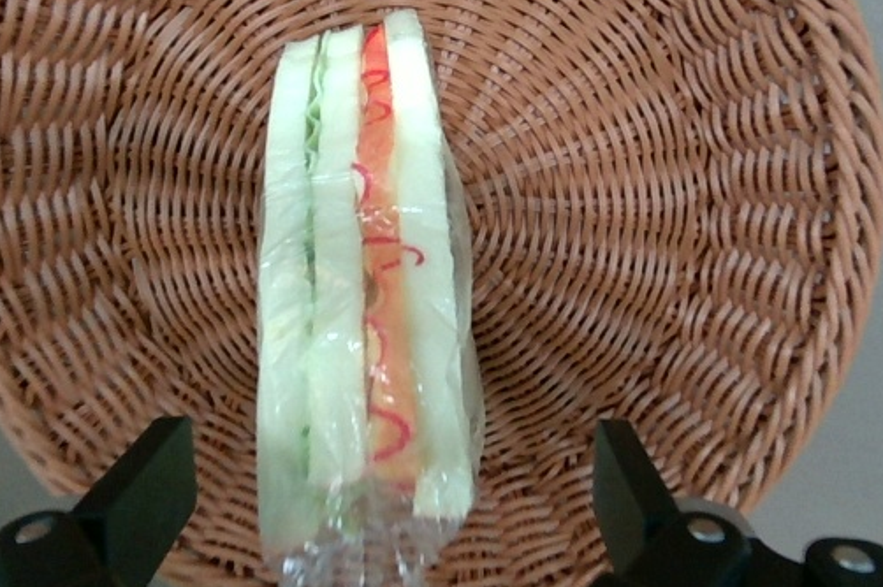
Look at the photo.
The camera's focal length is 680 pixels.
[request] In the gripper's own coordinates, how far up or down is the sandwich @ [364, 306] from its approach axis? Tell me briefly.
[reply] 0.031 meters up in the wrist view.
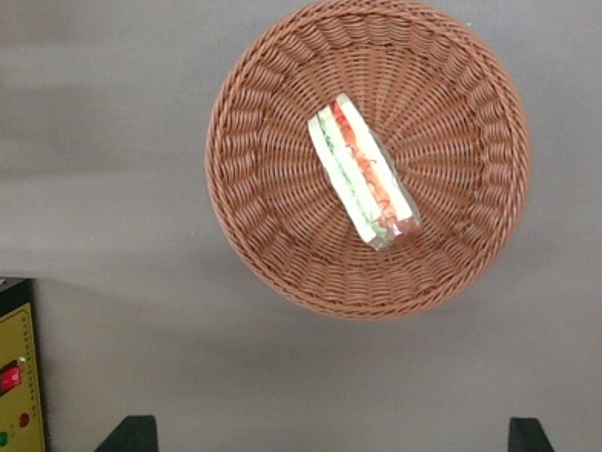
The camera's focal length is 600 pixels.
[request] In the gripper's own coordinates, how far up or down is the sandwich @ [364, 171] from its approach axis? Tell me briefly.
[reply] 0.049 meters up in the wrist view.
